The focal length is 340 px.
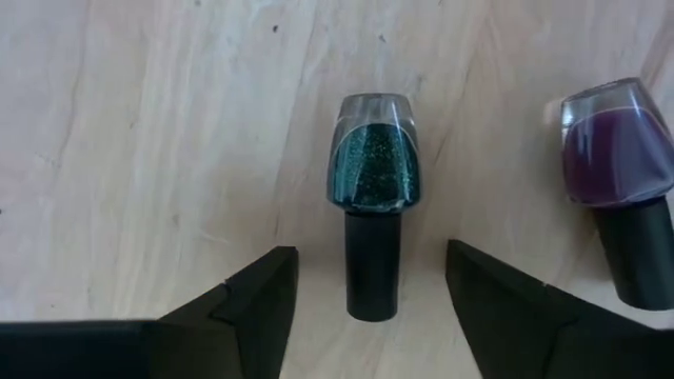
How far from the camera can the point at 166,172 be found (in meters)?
0.113

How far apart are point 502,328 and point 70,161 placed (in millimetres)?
139

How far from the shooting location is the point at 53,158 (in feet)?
0.373

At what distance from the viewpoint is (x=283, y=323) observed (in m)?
0.087

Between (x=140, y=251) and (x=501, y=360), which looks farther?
(x=140, y=251)

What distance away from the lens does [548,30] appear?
9.9 cm

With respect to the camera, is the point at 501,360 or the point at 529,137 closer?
the point at 501,360

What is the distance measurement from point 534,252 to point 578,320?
0.058 m

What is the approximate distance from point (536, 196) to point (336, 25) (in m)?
0.082

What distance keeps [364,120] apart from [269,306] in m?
0.054

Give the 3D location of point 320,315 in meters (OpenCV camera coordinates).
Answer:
(-0.007, 0.043, 0.120)

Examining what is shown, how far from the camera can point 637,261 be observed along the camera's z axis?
0.319 ft

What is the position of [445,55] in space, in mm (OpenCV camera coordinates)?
(32, -41, 102)

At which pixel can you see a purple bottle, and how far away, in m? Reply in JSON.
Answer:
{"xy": [616, 158], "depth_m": 0.090}

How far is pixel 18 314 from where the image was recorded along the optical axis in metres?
0.126

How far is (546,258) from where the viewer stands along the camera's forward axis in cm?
11.2

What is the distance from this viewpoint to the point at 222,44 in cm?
10.4

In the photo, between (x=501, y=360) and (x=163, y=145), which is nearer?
(x=501, y=360)
